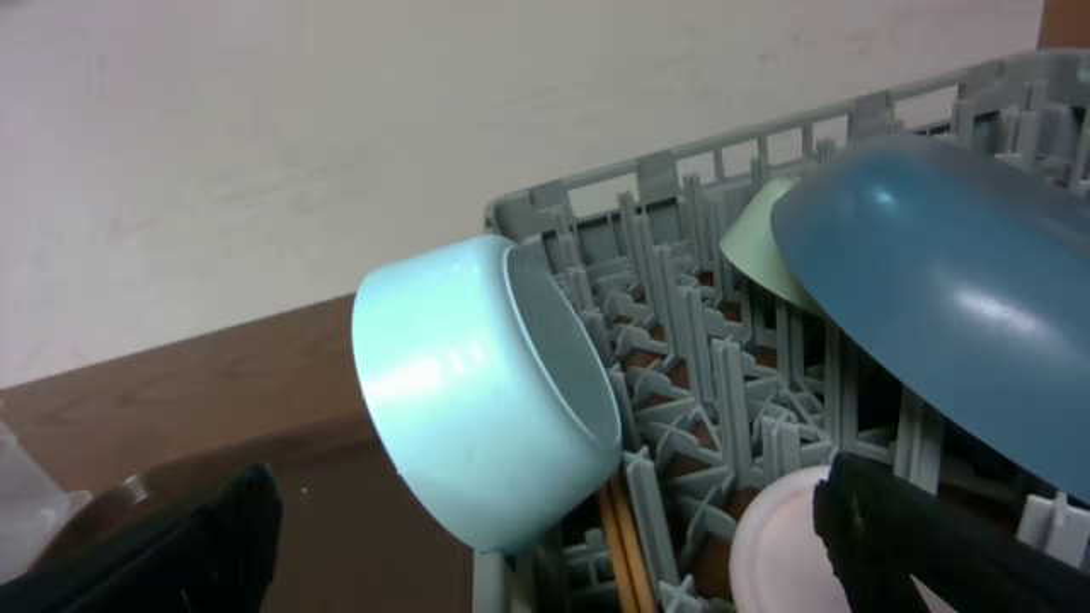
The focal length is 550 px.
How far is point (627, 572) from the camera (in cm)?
23.6
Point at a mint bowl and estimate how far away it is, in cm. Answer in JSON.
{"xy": [462, 392], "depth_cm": 16.1}
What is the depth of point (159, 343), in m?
0.644
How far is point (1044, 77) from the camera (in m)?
0.441
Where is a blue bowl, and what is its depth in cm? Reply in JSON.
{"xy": [954, 274], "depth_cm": 17.0}
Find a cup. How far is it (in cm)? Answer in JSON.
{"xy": [784, 545], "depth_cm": 14.1}
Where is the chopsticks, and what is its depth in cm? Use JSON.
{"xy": [629, 545], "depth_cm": 24.0}
